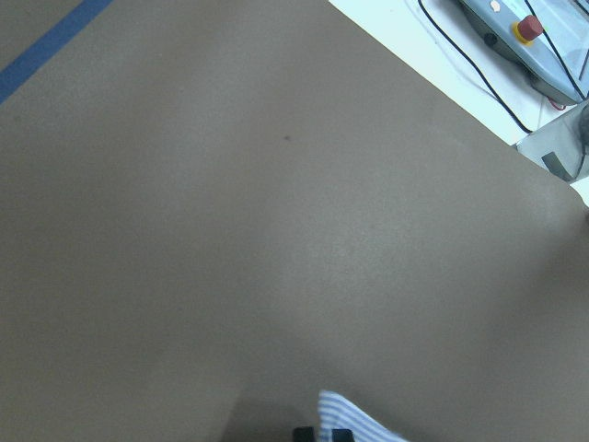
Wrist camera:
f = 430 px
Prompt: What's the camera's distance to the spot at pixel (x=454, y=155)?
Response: Roughly 0.301 m.

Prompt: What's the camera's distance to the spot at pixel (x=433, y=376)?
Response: Roughly 0.235 m.

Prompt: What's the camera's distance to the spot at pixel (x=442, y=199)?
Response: Roughly 0.282 m.

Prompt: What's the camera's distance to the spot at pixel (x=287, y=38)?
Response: Roughly 0.269 m.

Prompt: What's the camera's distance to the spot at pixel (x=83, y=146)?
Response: Roughly 0.193 m.

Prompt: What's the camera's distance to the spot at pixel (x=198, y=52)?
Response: Roughly 0.236 m.

